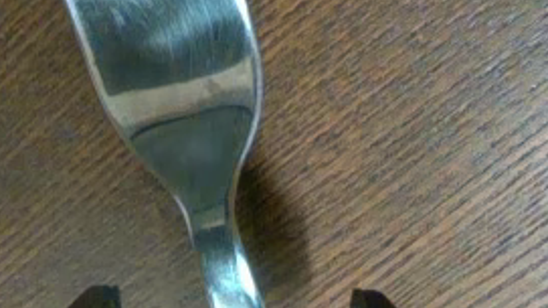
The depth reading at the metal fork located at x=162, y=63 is 4.0 inches.
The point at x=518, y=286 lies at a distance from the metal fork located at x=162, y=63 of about 2.7 inches.
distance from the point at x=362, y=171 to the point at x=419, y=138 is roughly 0.4 inches
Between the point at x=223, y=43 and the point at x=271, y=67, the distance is 0.3 inches.
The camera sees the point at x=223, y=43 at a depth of 3.9 inches.
